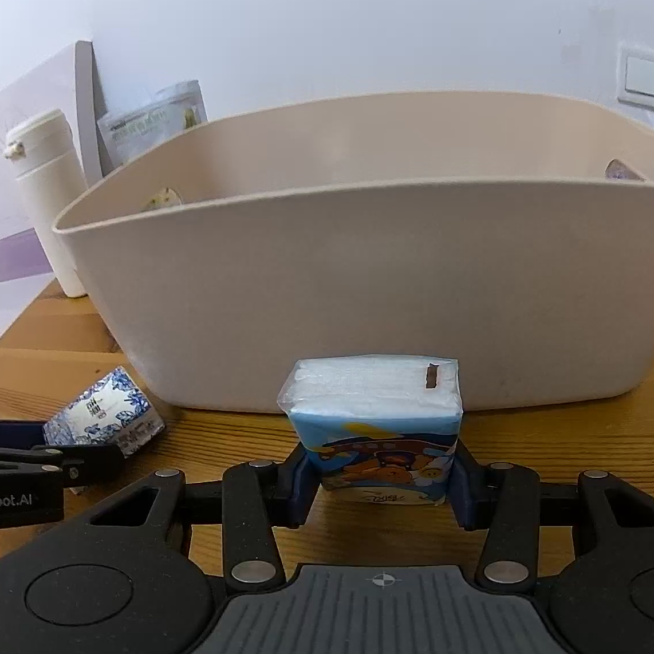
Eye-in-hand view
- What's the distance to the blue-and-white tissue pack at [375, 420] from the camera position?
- 10 centimetres
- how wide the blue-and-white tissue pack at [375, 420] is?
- 4 centimetres
